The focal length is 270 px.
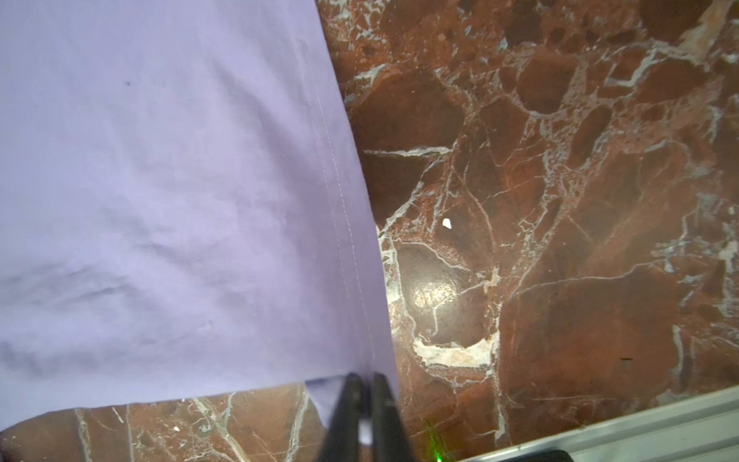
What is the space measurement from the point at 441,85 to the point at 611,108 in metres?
0.110

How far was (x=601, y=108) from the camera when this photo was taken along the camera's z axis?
0.177 meters

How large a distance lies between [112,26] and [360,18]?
148mm

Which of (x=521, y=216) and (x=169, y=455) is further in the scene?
(x=169, y=455)

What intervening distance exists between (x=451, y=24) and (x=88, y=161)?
24.0 cm

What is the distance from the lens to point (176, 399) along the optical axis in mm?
215

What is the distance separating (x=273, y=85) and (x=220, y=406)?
0.231 m

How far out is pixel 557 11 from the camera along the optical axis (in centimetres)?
16.9

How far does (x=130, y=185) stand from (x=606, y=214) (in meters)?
0.312

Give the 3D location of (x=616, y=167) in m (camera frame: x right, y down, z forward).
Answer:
(0.163, -0.039, 0.183)

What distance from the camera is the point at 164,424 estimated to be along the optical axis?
0.219 metres

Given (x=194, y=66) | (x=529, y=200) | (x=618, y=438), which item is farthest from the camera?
(x=618, y=438)

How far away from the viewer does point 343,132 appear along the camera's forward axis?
0.176 meters

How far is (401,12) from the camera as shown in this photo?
0.169 m

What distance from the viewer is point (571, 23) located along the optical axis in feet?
0.556

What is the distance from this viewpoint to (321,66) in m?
0.170

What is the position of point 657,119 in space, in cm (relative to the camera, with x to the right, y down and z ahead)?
(18.4, -6.7, 17.8)

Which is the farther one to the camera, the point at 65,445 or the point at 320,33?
the point at 65,445

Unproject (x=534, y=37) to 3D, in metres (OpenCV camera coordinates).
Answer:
(0.102, -0.112, 0.171)

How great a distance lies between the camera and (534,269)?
19.5 cm

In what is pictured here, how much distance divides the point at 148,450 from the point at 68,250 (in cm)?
17.3

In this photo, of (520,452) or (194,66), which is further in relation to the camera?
(520,452)

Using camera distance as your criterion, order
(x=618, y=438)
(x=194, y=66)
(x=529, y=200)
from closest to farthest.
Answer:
(x=194, y=66) → (x=529, y=200) → (x=618, y=438)
